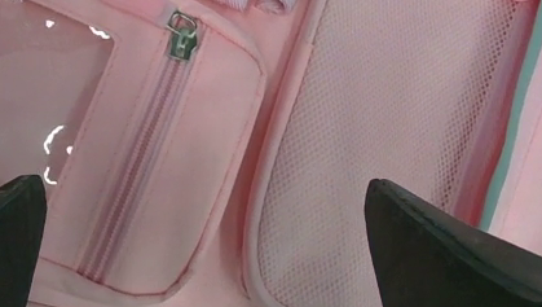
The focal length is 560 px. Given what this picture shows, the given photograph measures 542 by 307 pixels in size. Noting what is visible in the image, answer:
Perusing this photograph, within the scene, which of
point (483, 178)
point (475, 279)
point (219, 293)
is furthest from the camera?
point (483, 178)

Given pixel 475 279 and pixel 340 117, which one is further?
pixel 340 117

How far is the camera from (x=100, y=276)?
7.30 inches

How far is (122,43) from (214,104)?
3.9 centimetres

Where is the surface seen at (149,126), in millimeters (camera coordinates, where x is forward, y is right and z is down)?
(190, -42, -9)

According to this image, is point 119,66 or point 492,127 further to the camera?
point 492,127

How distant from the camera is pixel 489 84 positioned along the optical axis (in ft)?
0.828

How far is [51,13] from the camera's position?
179 mm

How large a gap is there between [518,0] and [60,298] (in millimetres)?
223

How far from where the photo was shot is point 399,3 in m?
0.237

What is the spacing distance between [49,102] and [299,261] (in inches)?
4.22

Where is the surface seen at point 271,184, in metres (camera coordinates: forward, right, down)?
(0.213, -0.001, 0.011)

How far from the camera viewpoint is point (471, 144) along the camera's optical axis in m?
0.250

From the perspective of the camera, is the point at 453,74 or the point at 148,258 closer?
the point at 148,258

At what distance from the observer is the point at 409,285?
122 mm

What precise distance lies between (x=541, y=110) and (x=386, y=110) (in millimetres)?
70

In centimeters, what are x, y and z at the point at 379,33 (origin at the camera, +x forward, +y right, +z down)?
(23.4, 4.4, -5.0)

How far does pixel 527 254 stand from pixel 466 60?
0.545 feet

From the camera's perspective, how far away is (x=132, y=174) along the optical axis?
0.618ft

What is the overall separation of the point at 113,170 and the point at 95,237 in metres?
0.023

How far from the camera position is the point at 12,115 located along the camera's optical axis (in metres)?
0.177

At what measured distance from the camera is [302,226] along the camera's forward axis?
0.702 ft

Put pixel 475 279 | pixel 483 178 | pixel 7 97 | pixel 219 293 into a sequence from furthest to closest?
pixel 483 178, pixel 219 293, pixel 7 97, pixel 475 279
